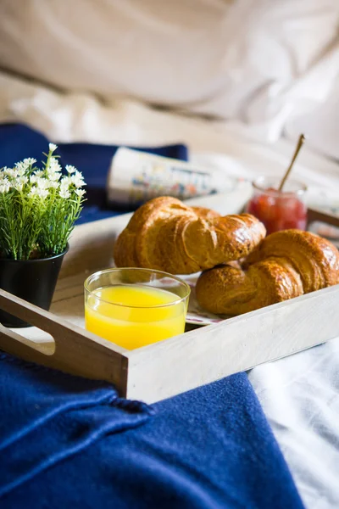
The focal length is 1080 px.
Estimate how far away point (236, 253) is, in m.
0.913
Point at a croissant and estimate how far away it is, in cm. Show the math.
Pixel: (185, 237)
Edge pixels: (115, 243), (264, 234)
Span in pixels = sqrt((264 - 115)**2 + (243 - 234)**2) = 149 px
Actual span ~ 13.0 cm
Distance from the camera = focal length * actual span / span in pixels = 1080 * 13.0 / 149 = 94.2 cm
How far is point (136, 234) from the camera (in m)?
0.955
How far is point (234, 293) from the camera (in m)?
0.910
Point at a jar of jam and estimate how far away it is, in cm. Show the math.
Pixel: (279, 204)
Edge pixels: (253, 192), (306, 218)
Span in pixels = sqrt((306 - 253)**2 + (218 - 192)**2) = 59 px
Actual span ~ 5.8 cm
Distance from the camera = focal length * actual span / span in pixels = 1080 * 5.8 / 59 = 106.2 cm
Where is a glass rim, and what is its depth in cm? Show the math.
Pixel: (131, 284)
Edge pixels: (84, 282), (190, 291)
Span in pixels = sqrt((190 - 84)**2 + (291 - 282)**2) = 106 px
Actual span ~ 8.4 cm
Distance from the camera = focal length * actual span / span in pixels = 1080 * 8.4 / 106 = 85.6 cm
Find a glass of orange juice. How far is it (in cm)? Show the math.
Pixel: (135, 305)
Edge pixels: (85, 304), (186, 307)
Span in pixels = sqrt((186 - 85)**2 + (307 - 304)**2) = 101 px
Actual span ~ 7.8 cm
Distance from the camera = focal length * actual span / span in pixels = 1080 * 7.8 / 101 = 83.4 cm
